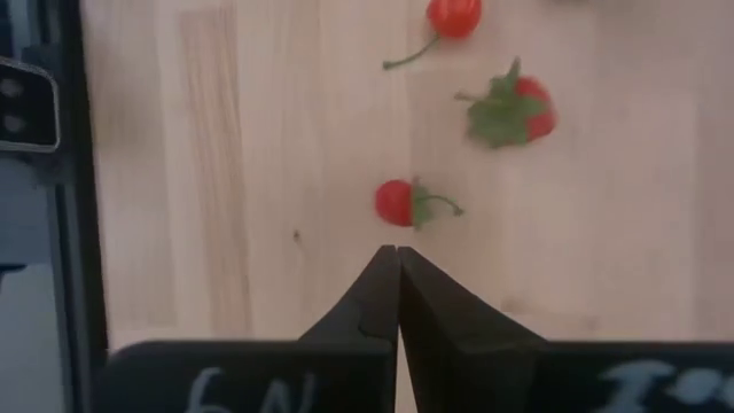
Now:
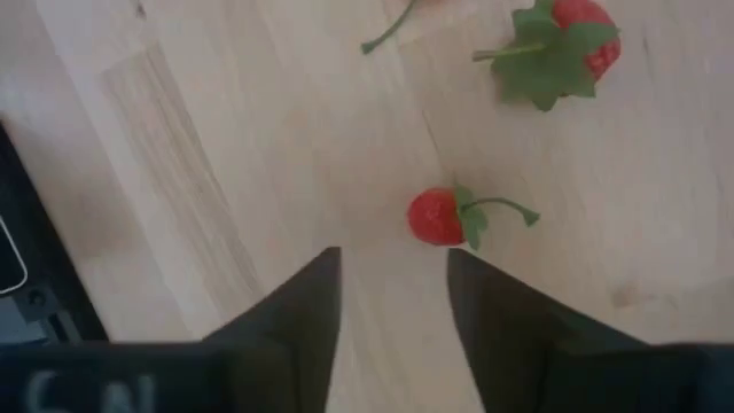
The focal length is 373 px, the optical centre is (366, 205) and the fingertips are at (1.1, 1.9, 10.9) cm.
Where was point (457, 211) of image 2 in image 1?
[412, 200]
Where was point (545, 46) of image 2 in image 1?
[502, 103]
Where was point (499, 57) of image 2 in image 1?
[476, 102]
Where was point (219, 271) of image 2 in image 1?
[215, 197]
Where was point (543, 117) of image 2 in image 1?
[492, 153]
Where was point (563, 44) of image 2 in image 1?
[517, 106]
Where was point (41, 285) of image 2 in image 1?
[64, 156]
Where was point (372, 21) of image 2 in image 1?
[397, 48]
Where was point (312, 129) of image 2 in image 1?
[326, 111]
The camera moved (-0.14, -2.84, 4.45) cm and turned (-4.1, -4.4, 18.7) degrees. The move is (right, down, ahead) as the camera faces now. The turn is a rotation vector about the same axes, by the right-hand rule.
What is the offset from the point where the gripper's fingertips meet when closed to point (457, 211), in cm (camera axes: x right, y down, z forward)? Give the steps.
In image 1: (412, 200)
Lens distortion: small
Corrected for the turn = (412, 200) rotated by (4.1, 4.4, -18.7) degrees = (433, 154)
Parallax in y = 154 − 211 = -57 px
Pixels from centre = 154 − 205 = -51 px
Depth = (focal length × move down − pixels from centre × move ahead) ÷ parallax = (373 × (-2.84) − (-51) × 4.45) ÷ (-57) = (-1059.32 − (-226.95)) ÷ (-57) = -832.37 ÷ (-57) = 14.6 cm
Right of the camera = (x − centre x) × depth ÷ focal length = (457 − 366) × 14.6 ÷ 373 = 3.6 cm
Down from the camera = (y − centre y) × depth ÷ focal length = (211 − 205) × 14.6 ÷ 373 = 0.2 cm
Offset = (right, down, depth) − fingertips = (3.6, 0.2, 14.6) − (1.1, 1.9, 10.9) = (2.5, -1.7, 3.7) cm
Would the fingertips close on that exact spot? no
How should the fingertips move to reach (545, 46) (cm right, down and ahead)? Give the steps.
In image 1: (502, 103)
Lens distortion: small
Corrected for the turn = (502, 103) rotated by (4.1, 4.4, -18.7) degrees = (492, 25)
Parallax in x = 492 − 545 = -53 px
Pixels from centre = 492 − 366 = 126 px
Depth = (focal length × move right − pixels from centre × move ahead) ÷ parallax = (373 × (-0.14) − 126 × 4.45) ÷ (-53) = (-52.22 − 560.7) ÷ (-53) = -612.92 ÷ (-53) = 11.6 cm
Right of the camera = (x − centre x) × depth ÷ focal length = (545 − 366) × 11.6 ÷ 373 = 5.6 cm
Down from the camera = (y − centre y) × depth ÷ focal length = (46 − 205) × 11.6 ÷ 373 = -4.9 cm
Offset = (right, down, depth) − fingertips = (5.6, -4.9, 11.6) − (1.1, 1.9, 10.9) = (4.5, -6.8, 0.7) cm
Would the fingertips close on that exact spot? no
